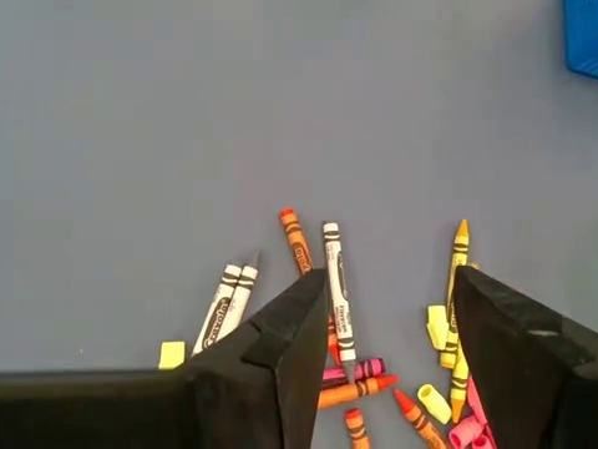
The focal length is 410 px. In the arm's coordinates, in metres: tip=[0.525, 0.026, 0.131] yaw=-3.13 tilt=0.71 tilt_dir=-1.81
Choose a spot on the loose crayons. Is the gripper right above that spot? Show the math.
Loose crayons: pixel (341, 311)
Where the gripper would land: (322, 327)
Error right in the image ≈ 0.009 m
Error up in the image ≈ 0.009 m
Image right, in the arm's axes = (cos(yaw), sin(yaw)) = (cos(-3.13), sin(-3.13)) = (-1.000, -0.012)
Image up, in the arm's axes = (-sin(yaw), cos(yaw)) = (0.012, -1.000)
Move = error right · image right + error up · image up = 0.009 · (-1.000, -0.012) + 0.009 · (0.012, -1.000) = (-0.009, -0.009) m
Goal = tip + move = (0.525, 0.026) + (-0.009, -0.009) = (0.516, 0.017) m
Length of the move = √((-0.009)² + (-0.009)²) = 0.013 m
Lined up (within 0.02 m)? 0.013 < 0.02, so yes
